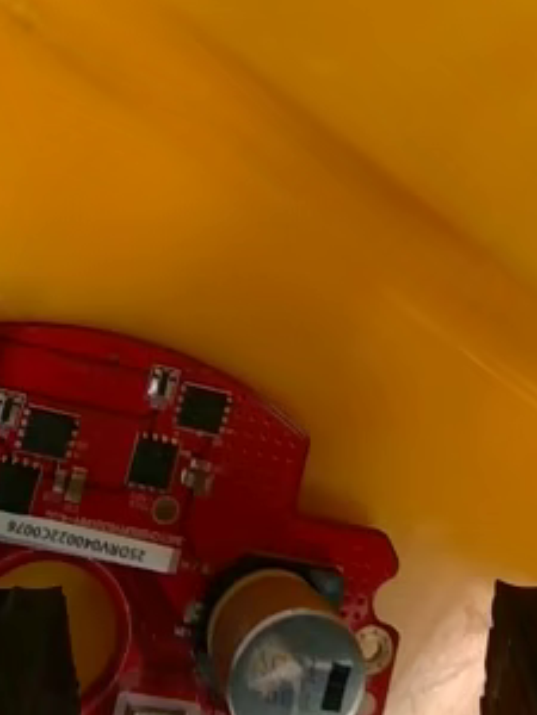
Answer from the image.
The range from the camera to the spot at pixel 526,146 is 2.3 in.
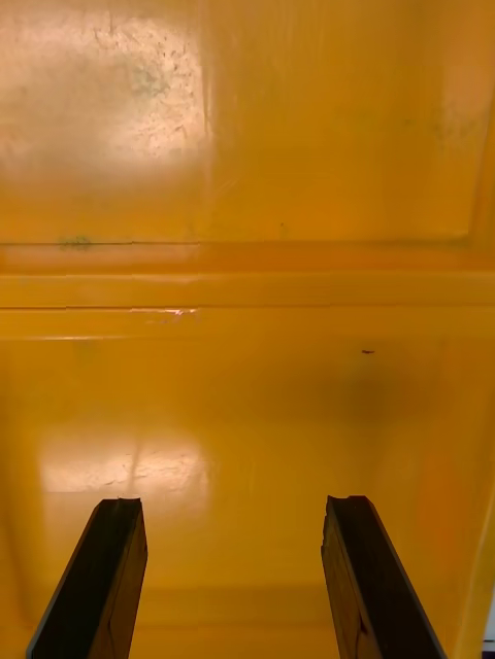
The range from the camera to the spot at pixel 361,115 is 8.4 in.
